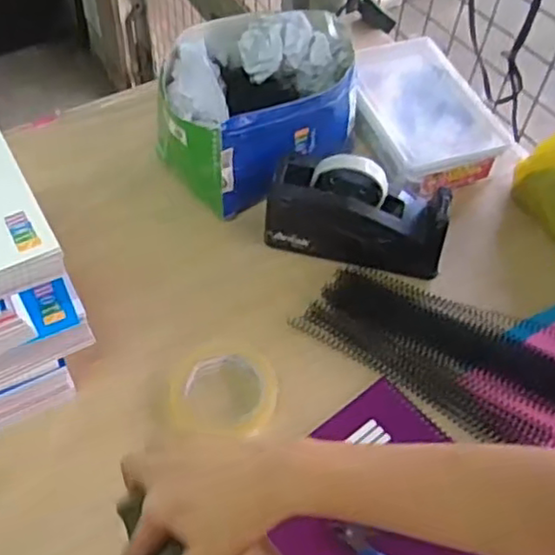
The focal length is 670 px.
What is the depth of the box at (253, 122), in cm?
81.8
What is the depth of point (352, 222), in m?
0.71
